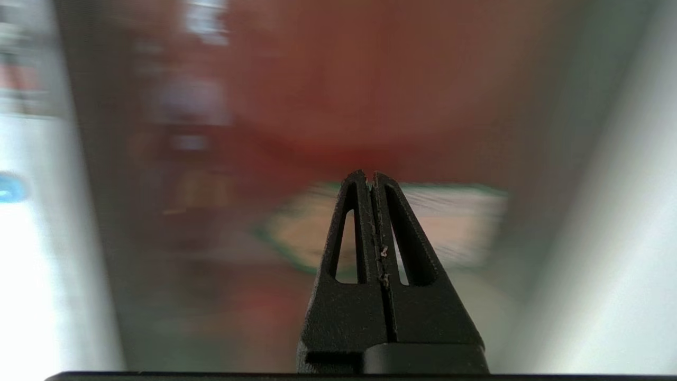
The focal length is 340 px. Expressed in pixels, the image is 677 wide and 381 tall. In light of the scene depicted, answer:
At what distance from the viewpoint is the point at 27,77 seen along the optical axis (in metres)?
0.265

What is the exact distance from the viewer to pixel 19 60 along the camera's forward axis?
10.28 inches

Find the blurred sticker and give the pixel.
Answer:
[455, 222]
